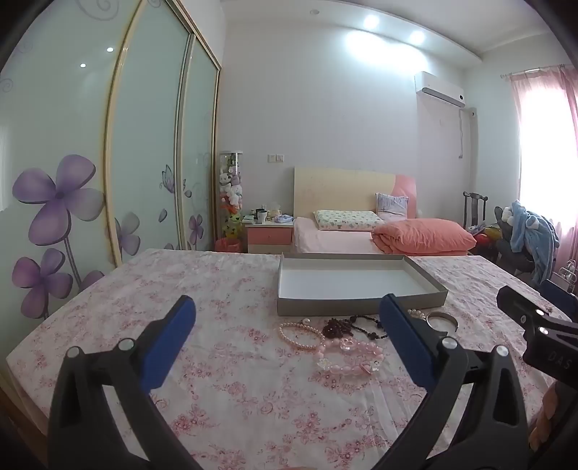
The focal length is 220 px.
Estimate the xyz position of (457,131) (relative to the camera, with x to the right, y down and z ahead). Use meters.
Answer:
(2.383, -1.461, 2.173)

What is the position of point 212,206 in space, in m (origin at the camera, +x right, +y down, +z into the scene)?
(-0.817, -0.319, 2.280)

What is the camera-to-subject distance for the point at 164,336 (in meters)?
0.070

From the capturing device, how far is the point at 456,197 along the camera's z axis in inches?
95.54

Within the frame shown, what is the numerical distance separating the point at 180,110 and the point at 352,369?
176.8 centimetres

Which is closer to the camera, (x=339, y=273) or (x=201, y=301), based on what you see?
(x=201, y=301)

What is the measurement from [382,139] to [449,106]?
53.70 inches

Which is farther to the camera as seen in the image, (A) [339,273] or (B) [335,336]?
(A) [339,273]

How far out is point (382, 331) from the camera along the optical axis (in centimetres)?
29.4

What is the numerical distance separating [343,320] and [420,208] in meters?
2.715

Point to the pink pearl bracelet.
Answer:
(302, 334)

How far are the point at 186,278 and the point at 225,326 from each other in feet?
0.622

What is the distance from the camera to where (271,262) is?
547 millimetres

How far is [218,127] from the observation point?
215.2 centimetres

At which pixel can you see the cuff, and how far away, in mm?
(441, 319), 300 mm

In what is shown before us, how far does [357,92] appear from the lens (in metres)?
2.077

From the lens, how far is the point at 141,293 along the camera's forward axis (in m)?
0.358

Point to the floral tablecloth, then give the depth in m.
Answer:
(224, 391), 0.191 m

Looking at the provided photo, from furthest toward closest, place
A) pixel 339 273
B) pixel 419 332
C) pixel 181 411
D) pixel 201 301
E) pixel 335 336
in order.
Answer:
pixel 339 273
pixel 201 301
pixel 335 336
pixel 181 411
pixel 419 332

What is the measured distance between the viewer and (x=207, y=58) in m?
1.553
